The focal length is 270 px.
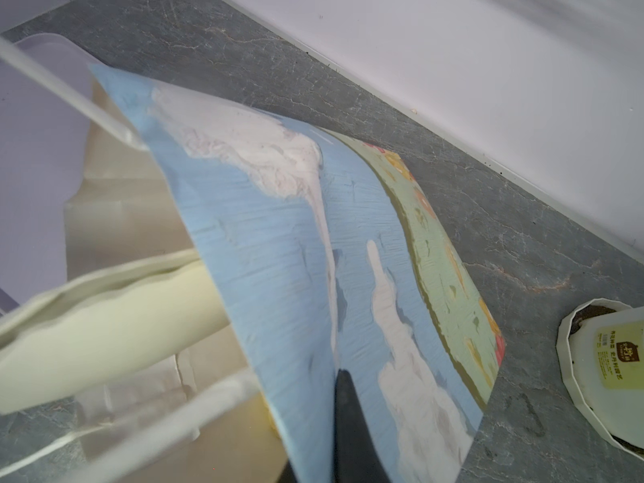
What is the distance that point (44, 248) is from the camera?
0.989 ft

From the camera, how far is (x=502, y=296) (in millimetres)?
352

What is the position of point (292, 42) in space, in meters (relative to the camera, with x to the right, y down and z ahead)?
(-0.054, -0.340, 0.483)

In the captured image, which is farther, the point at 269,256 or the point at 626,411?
the point at 626,411

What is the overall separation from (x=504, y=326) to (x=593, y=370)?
0.089 m

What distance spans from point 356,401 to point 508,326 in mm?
356

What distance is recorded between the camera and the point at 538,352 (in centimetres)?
33.2

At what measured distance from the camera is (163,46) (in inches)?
17.47

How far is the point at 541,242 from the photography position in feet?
1.277

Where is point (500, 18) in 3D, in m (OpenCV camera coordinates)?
(0.226, -0.264, 0.325)

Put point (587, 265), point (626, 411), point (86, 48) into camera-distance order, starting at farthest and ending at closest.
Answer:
point (86, 48)
point (587, 265)
point (626, 411)

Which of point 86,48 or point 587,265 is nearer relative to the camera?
point 587,265

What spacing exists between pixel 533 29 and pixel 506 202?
0.210 m

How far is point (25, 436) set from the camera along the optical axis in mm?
254

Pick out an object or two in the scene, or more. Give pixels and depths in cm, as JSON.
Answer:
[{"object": "potted plant", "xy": [630, 367], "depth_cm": 25.9}]

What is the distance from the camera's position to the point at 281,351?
0.071 m

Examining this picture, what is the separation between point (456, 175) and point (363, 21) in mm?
272

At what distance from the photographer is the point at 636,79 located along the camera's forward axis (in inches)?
11.63
